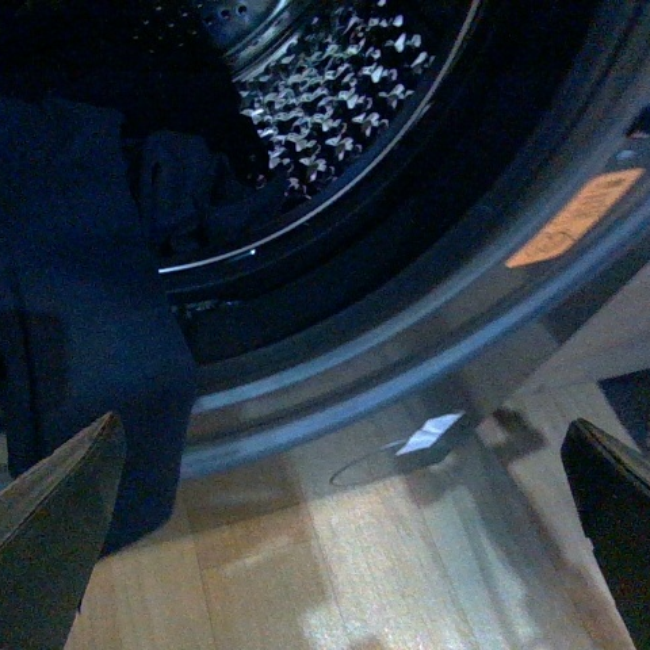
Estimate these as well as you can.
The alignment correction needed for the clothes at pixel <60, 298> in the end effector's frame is 12.3 centimetres left and 5.1 centimetres down.
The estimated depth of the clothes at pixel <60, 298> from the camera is 26.5 centimetres.
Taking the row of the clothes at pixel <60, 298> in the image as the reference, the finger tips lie below it.
